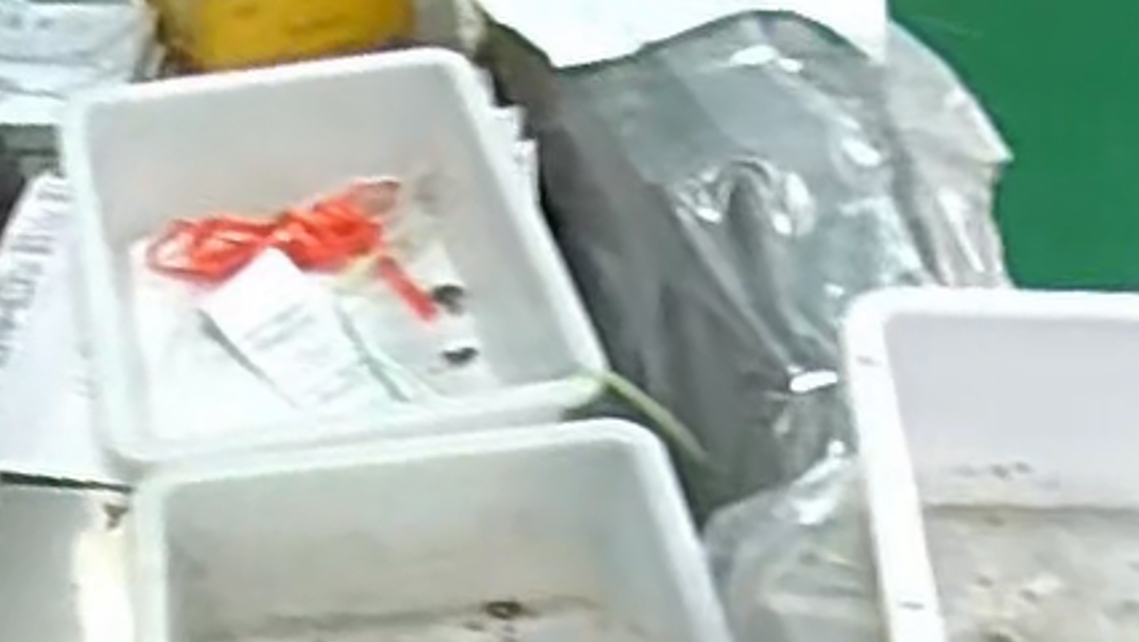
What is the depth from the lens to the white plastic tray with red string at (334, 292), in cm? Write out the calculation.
Edge pixels: (76, 299), (552, 233)
Actual size across the view ≈ 30.7 cm
Size in pixels = √((552 - 76)² + (299 - 233)²) = 481 px
Focal length ≈ 1790 px
Depth = focal length × actual size / size in pixels = 1790 × 30.7 / 481 = 114.2 cm
